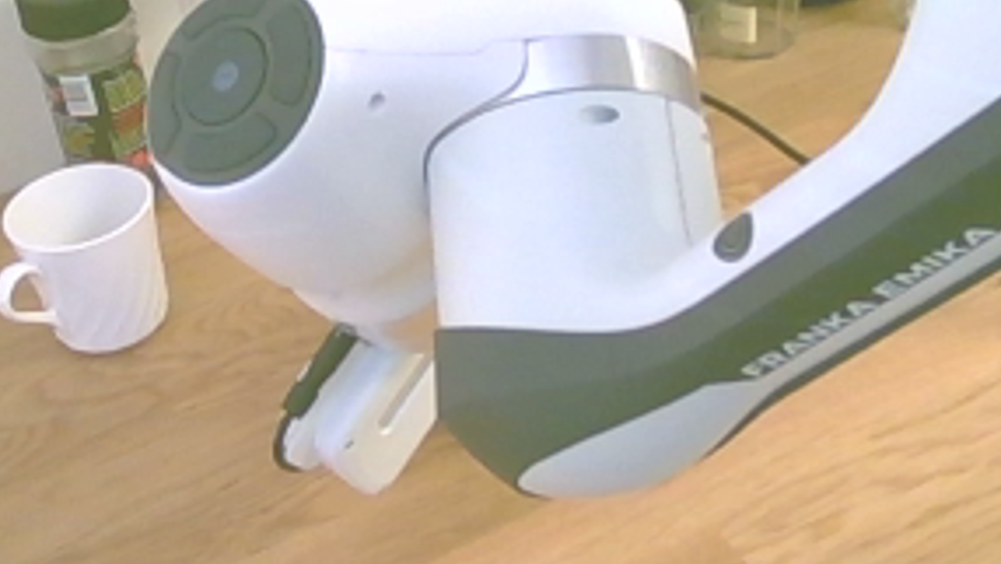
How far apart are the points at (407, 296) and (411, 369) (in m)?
0.091
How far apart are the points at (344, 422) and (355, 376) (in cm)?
1.9
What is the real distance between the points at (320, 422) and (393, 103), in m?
0.196
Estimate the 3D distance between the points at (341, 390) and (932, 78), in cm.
32.1
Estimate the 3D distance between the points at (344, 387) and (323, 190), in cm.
16.7
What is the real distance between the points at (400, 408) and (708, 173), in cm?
21.7
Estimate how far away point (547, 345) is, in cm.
39.5
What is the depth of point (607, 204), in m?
0.409
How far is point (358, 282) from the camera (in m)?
0.476
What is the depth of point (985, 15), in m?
0.301
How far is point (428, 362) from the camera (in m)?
0.601
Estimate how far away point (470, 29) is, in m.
0.428
